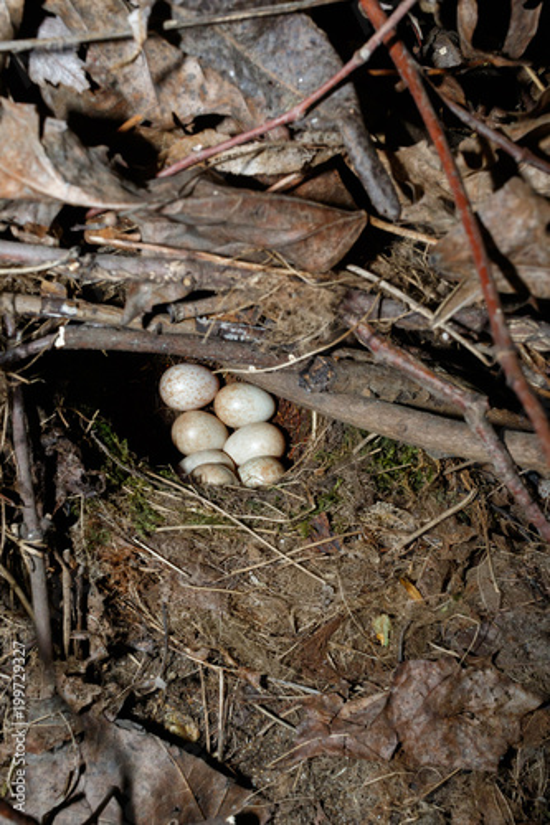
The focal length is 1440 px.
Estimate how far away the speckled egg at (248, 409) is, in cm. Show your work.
Edges: (213, 405), (275, 405)
Physical span ≈ 2.2 cm
Apparent span = 275 − 213 = 62 px
Depth = focal length × physical span ÷ apparent span = 1440 × 2.2 ÷ 62 = 51.1 cm
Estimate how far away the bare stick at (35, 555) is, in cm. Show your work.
Edges: (14, 385), (51, 688)
Physical span ≈ 9.4 cm
Apparent span = √((51 − 14)² + (688 − 385)²) = 305 px
Depth = focal length × physical span ÷ apparent span = 1440 × 9.4 ÷ 305 = 44.4 cm
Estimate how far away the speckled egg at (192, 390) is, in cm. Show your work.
Edges: (158, 387), (219, 387)
Physical span ≈ 2.2 cm
Apparent span = 219 − 158 = 61 px
Depth = focal length × physical span ÷ apparent span = 1440 × 2.2 ÷ 61 = 51.9 cm
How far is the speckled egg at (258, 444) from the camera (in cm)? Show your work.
Edges: (223, 449), (284, 438)
Physical span ≈ 2.2 cm
Apparent span = √((284 − 223)² + (449 − 438)²) = 62 px
Depth = focal length × physical span ÷ apparent span = 1440 × 2.2 ÷ 62 = 51.1 cm
